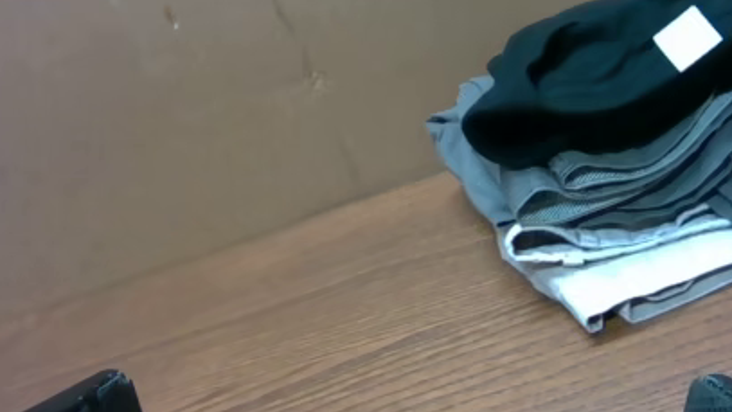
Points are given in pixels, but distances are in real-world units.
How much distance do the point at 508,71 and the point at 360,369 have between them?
22.2cm

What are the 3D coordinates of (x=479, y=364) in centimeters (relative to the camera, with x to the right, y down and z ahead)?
(7.1, 9.8, 36.1)

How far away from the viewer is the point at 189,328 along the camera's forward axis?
0.556m

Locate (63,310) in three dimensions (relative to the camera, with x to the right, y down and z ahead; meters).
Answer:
(-0.357, 0.123, 0.722)

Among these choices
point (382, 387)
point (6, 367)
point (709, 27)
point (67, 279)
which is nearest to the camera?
point (709, 27)

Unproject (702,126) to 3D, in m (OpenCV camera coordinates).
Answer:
(0.196, -0.046, 0.324)

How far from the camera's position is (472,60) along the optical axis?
585 mm

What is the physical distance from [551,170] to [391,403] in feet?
0.573

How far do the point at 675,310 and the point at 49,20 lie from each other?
0.597 meters

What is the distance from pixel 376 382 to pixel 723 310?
0.704 feet

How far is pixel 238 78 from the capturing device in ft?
1.976

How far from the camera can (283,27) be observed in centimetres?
57.7

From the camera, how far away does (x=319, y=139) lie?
63.2cm

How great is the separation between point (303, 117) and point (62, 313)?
1.244ft

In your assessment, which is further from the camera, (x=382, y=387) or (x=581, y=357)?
(x=382, y=387)

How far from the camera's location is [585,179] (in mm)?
340

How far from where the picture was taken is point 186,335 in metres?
0.549

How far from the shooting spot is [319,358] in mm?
435

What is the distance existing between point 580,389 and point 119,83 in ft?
1.709

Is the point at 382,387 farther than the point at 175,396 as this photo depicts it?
No

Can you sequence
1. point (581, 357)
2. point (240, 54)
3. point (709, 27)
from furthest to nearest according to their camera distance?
point (240, 54) → point (581, 357) → point (709, 27)

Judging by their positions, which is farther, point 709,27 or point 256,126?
point 256,126

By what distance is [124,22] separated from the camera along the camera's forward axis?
57.8 centimetres
